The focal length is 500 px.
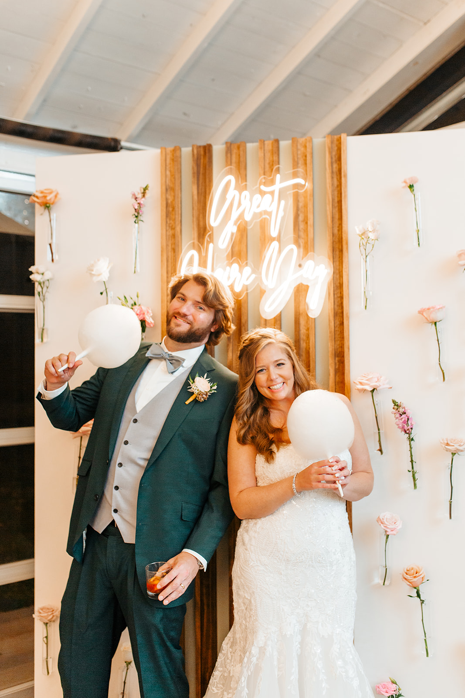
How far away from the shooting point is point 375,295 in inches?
97.4

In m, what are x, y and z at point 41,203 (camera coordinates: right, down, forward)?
(-1.05, -0.79, 2.75)

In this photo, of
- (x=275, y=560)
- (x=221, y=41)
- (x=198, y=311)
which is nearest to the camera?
(x=275, y=560)

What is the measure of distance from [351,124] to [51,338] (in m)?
2.48

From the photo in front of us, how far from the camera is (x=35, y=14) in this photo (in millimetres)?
2564

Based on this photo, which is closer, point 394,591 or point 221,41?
point 394,591

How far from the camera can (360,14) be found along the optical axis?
2.79 meters

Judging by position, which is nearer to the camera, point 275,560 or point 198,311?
point 275,560

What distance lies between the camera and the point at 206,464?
7.13 feet

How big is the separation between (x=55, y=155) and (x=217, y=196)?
129 cm

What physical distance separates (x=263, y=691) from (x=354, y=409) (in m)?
1.21

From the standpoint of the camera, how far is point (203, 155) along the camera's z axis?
269cm

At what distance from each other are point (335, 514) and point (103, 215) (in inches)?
76.3

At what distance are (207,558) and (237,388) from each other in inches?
28.7

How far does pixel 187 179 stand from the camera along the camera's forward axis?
2.73 metres

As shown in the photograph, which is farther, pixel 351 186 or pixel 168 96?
pixel 168 96

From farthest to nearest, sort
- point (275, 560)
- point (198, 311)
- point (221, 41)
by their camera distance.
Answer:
point (221, 41) > point (198, 311) > point (275, 560)

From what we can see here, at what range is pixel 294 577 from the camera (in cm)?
195

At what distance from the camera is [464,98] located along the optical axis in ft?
10.1

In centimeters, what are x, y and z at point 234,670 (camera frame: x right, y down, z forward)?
(1, 130, 204)

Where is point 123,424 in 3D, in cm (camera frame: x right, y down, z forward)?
(-48, 33, 221)

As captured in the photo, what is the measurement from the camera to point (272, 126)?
3.52 m

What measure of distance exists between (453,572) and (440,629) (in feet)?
0.87
